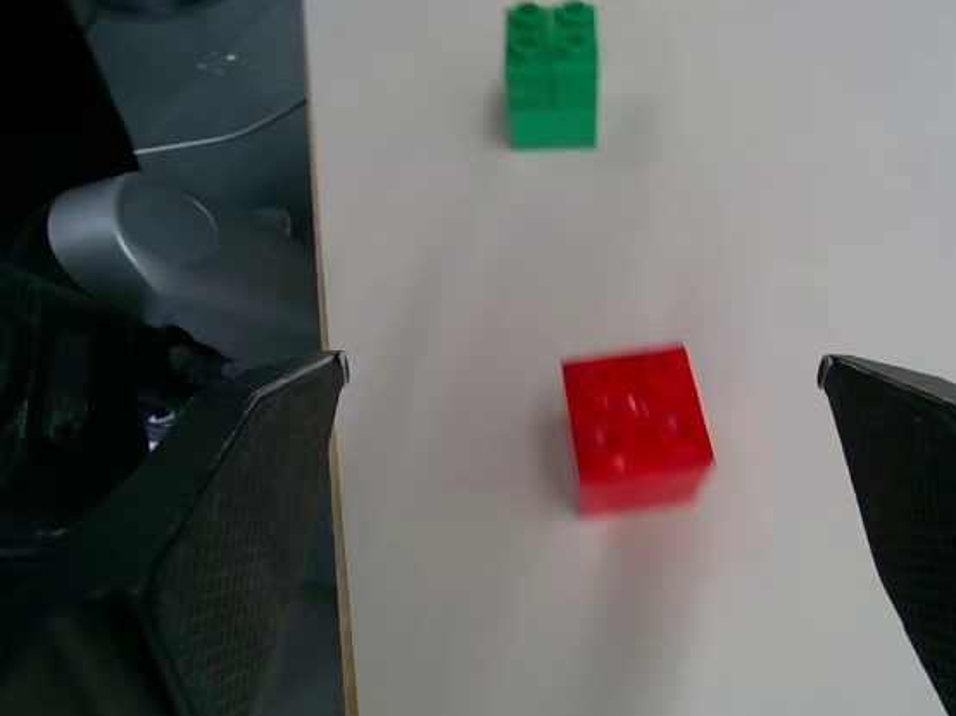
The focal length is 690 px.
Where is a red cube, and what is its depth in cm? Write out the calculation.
Position in the image: (634, 409)
Edges: (628, 354), (650, 506)
Span in the image = √((650 - 628)² + (506 - 354)²) = 154 px
Real span ≈ 4.0 cm
Distance = focal length · real span / span in the image = 690 · 4.0 / 154 = 17.9 cm
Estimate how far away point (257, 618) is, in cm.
6.9
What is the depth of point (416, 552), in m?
0.18
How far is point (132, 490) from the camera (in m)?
0.06
